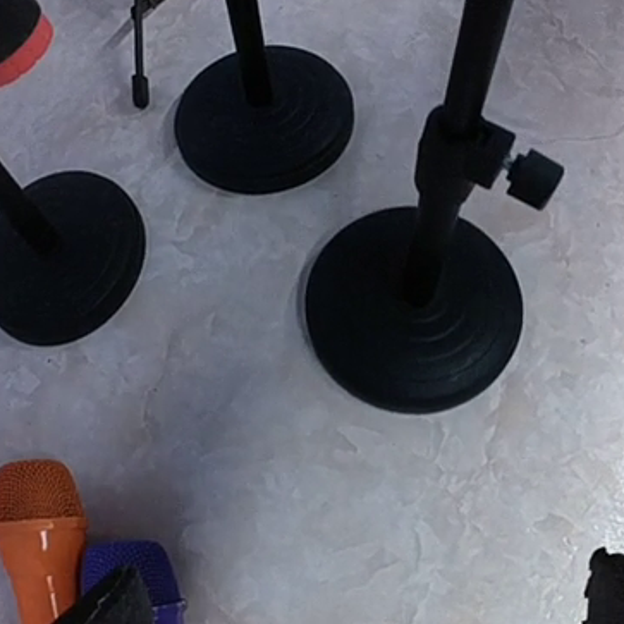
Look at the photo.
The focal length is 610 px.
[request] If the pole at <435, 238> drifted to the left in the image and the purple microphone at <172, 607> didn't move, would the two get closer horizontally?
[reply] yes
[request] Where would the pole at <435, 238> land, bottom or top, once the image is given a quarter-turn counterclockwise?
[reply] top
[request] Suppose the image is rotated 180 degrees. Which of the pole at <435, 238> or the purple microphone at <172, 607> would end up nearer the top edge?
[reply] the purple microphone
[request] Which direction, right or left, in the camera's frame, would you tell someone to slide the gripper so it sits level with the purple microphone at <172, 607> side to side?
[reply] left
